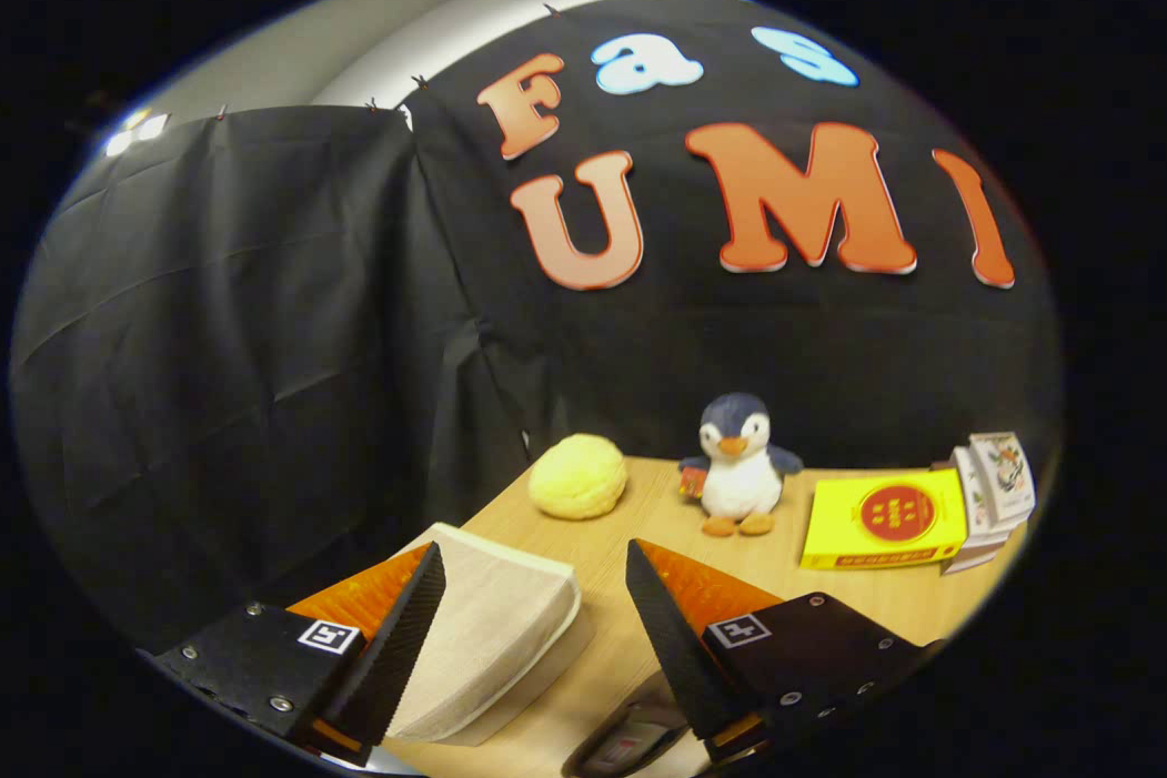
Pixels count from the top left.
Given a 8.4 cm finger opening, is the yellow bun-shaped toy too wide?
yes

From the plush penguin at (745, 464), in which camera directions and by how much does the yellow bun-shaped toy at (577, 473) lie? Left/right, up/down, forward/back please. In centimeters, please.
23.6 cm to the left, then 3.2 cm down, then 12.6 cm forward

